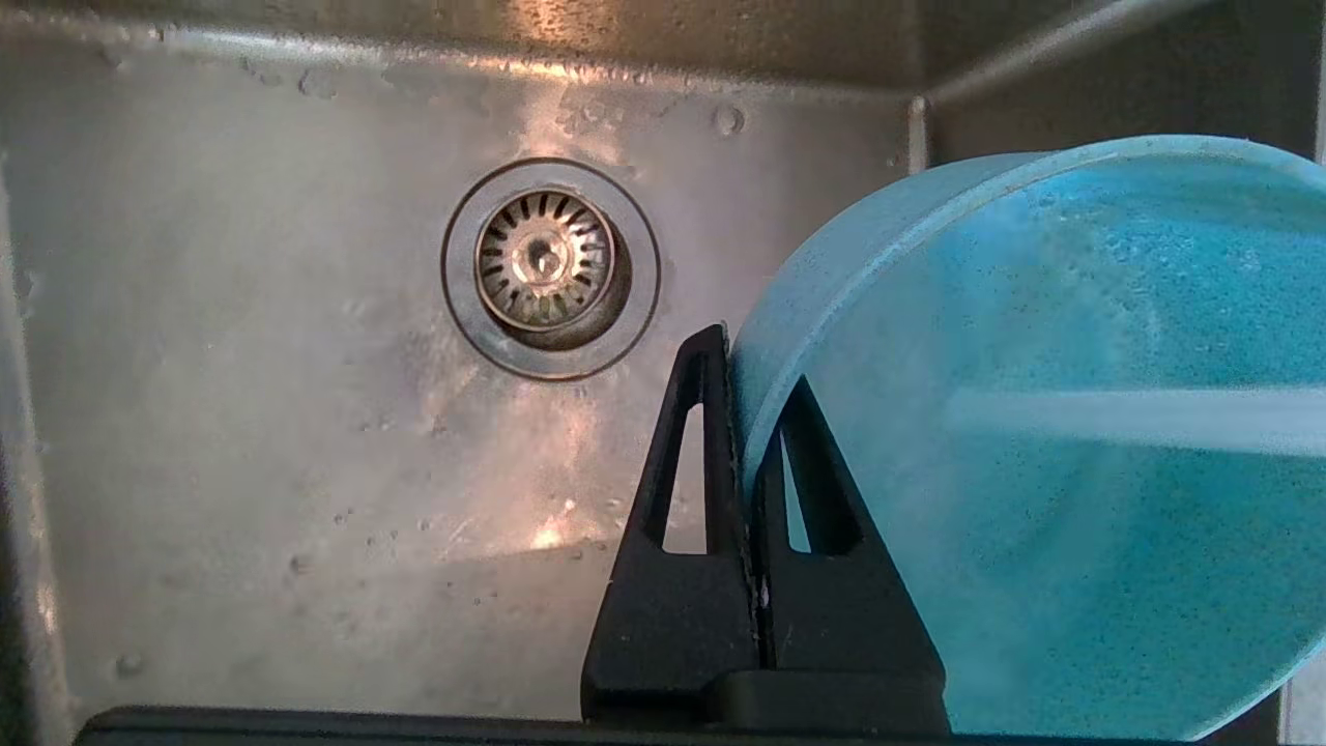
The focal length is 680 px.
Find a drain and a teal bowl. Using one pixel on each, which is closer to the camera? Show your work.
Drain: pixel (550, 255), depth ~ 35.1 cm
Teal bowl: pixel (1042, 319), depth ~ 14.9 cm
Comparison: 14.9 < 35.1
Closer: teal bowl
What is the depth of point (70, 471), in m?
0.283
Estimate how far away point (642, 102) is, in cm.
35.7
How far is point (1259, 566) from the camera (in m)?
0.131
